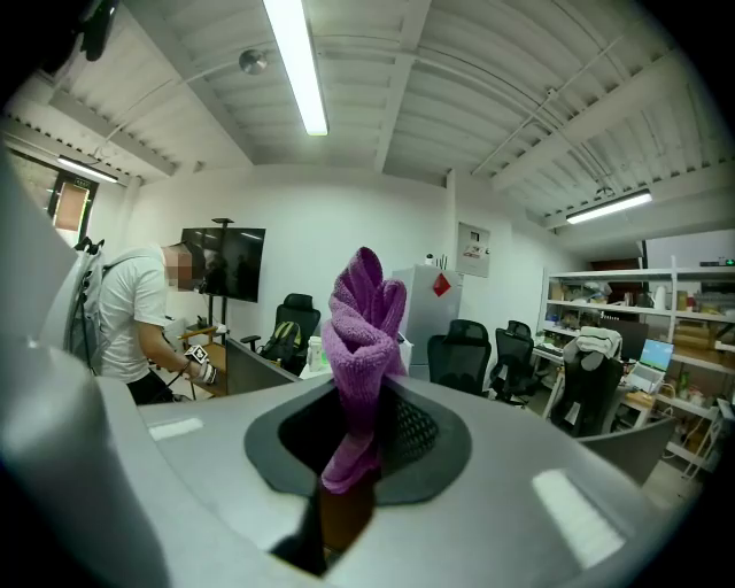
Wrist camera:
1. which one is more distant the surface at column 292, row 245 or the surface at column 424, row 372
The surface at column 292, row 245
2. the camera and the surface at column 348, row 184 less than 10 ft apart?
Yes
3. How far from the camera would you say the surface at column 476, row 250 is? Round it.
6 ft
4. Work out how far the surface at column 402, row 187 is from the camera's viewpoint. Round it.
6 ft
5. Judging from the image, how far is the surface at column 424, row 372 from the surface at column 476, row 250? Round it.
5 ft
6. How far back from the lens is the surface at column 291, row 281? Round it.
6 ft
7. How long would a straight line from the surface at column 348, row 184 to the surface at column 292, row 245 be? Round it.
3 ft
